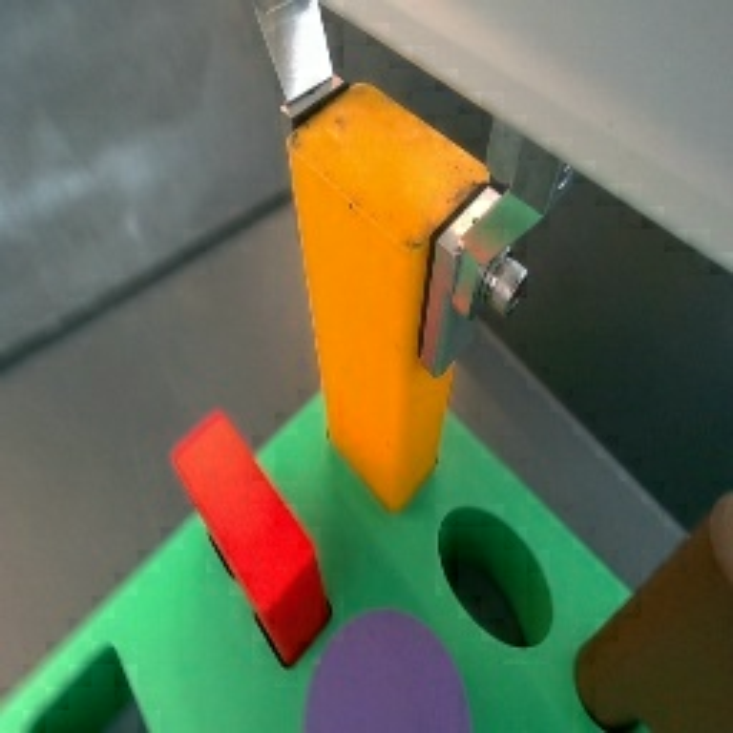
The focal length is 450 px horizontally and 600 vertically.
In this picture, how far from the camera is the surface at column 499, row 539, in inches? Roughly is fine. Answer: 9 in
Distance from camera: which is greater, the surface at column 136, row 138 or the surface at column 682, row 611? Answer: the surface at column 136, row 138
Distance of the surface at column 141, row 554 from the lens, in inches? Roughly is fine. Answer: 10 in
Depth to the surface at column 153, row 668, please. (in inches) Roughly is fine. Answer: 7 in
